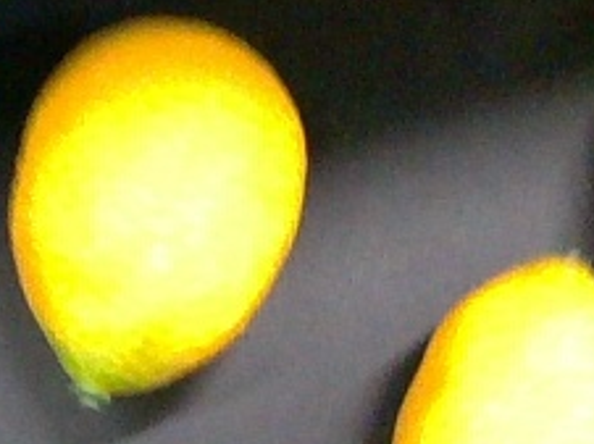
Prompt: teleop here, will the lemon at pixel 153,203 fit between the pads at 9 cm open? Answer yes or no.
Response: yes

